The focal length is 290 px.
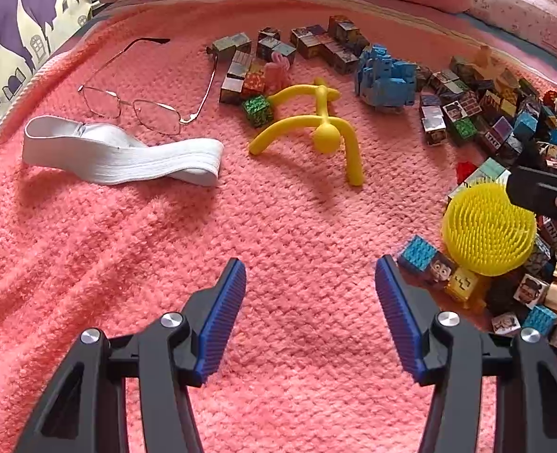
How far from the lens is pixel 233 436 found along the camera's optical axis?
134 mm

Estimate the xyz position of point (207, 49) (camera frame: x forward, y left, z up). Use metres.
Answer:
(0.273, 0.084, 0.192)

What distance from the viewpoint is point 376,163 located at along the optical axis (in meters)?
0.229

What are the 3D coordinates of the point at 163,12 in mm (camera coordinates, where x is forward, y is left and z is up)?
(302, 174, 290)

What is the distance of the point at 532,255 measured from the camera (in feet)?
0.491

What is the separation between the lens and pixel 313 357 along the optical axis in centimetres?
16.4

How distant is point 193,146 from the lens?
0.650 ft

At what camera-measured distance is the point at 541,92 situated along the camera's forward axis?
29.7cm

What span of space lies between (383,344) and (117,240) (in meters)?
0.185

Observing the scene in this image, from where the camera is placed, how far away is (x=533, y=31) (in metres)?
0.355

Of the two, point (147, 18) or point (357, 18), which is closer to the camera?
point (147, 18)

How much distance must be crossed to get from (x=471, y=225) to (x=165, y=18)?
426 mm

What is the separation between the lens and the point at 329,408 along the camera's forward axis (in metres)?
0.147

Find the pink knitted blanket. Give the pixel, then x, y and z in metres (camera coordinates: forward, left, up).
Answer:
[82,255], at (0.168, 0.137, -0.023)

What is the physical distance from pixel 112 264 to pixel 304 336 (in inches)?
5.11

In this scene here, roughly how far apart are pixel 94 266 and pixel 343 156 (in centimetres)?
20.9

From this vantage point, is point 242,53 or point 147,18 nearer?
point 242,53

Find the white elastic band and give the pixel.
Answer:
(124, 154)

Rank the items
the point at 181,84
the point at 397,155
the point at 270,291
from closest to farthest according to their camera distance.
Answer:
the point at 270,291, the point at 397,155, the point at 181,84
